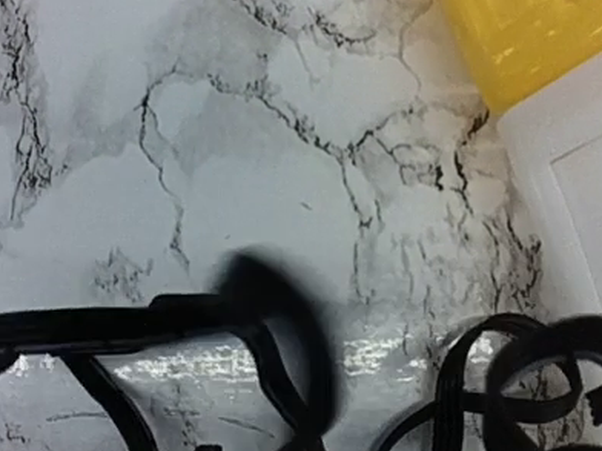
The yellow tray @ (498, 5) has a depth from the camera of 11 cm.
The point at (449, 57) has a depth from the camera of 15 cm.
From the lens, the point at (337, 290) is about 13 cm away.
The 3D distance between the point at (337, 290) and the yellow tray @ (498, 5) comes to 8 cm.
